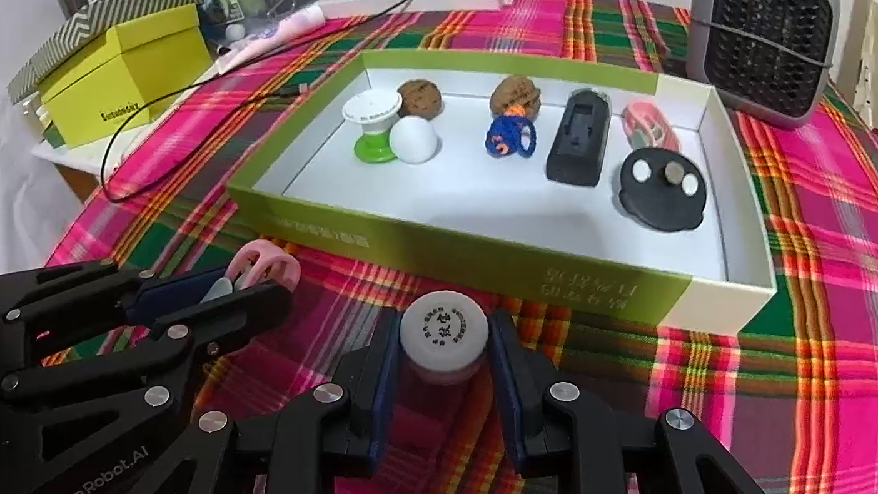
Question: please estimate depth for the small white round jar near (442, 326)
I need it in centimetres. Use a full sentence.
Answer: From the lens, the small white round jar near (442, 326) is about 11.0 cm away.

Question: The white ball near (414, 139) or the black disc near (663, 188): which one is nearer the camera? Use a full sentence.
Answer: Of the white ball near (414, 139) and the black disc near (663, 188), the camera is closer to the black disc.

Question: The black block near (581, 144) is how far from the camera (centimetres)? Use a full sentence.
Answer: The camera is separated from the black block near (581, 144) by 17.7 cm.

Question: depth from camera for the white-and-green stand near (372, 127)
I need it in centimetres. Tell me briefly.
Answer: The depth of the white-and-green stand near (372, 127) is 20.1 cm.

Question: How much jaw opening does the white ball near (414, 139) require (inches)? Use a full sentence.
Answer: The true width of the white ball near (414, 139) is 1.0 in.

